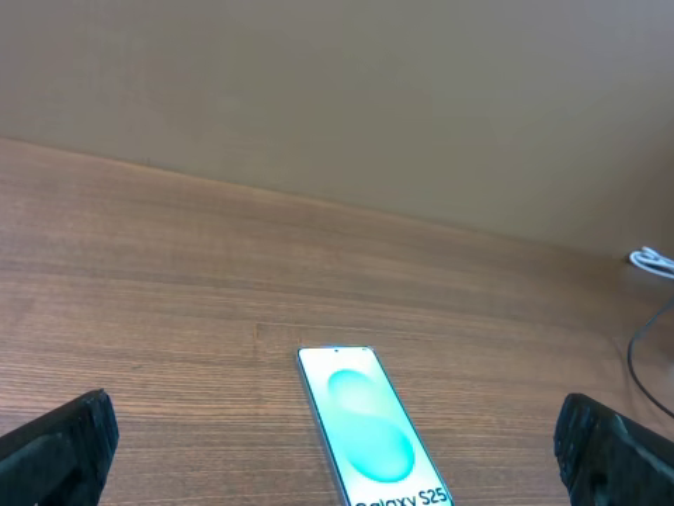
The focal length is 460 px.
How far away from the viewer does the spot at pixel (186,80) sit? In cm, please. 53.1 cm
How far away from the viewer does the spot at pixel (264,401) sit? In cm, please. 31.7 cm
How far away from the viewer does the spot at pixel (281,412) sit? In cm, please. 31.2 cm
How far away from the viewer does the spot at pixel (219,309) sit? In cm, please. 38.4 cm
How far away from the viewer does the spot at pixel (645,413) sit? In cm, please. 43.6 cm
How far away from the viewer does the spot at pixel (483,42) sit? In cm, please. 57.5 cm
